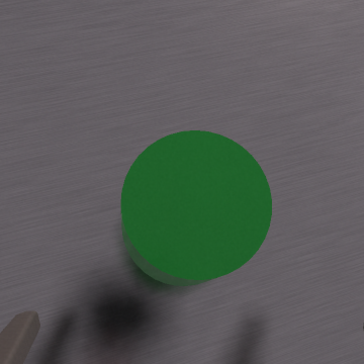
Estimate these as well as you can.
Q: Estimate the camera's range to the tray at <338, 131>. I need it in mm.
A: 179 millimeters from the camera.
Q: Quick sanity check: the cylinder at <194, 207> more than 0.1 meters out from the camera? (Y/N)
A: Y
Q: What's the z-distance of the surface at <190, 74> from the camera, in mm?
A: It's 178 millimeters away.
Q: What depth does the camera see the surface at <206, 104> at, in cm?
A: 17.6 centimeters or so.
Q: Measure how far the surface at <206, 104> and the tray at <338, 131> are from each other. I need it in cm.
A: About 4.6 centimeters.
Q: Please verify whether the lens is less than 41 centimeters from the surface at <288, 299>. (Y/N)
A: Y
